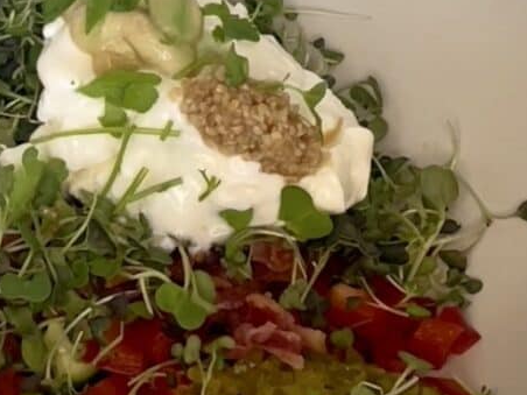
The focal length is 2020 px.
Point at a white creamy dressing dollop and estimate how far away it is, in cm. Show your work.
Pixel: (187, 141)
Edge pixels: (40, 115), (366, 173)
Span in pixels = sqrt((366 - 40)^2 + (173 - 115)^2) = 331 px
Real span ≈ 8.2 cm
Depth = focal length * real span / span in pixels = 2020 * 8.2 / 331 = 50.0 cm
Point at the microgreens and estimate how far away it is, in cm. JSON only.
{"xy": [88, 249], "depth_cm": 50.2}
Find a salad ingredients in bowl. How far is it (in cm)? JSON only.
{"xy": [148, 291], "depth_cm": 50.0}
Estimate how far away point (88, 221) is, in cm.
50.1
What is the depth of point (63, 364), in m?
0.488
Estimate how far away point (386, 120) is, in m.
0.535
